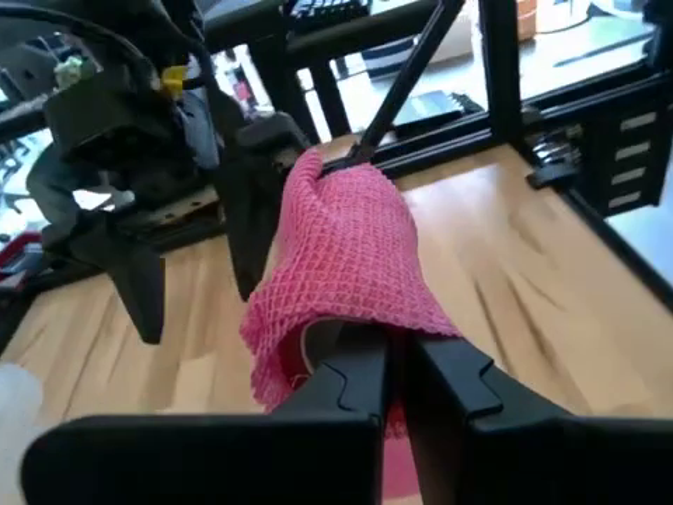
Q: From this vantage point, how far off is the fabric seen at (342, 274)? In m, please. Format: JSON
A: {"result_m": 0.100}
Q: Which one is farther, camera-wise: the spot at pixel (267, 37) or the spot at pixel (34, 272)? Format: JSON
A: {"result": "spot at pixel (267, 37)"}
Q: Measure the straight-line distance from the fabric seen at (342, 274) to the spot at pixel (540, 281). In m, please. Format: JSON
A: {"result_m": 0.376}
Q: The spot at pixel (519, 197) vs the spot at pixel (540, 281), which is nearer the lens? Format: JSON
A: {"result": "spot at pixel (540, 281)"}
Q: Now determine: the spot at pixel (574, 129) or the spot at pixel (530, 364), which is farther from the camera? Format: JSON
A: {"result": "spot at pixel (574, 129)"}
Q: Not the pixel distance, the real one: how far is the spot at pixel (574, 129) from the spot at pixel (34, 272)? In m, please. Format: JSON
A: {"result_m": 0.820}
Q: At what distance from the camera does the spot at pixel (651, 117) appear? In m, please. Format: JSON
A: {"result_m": 0.593}
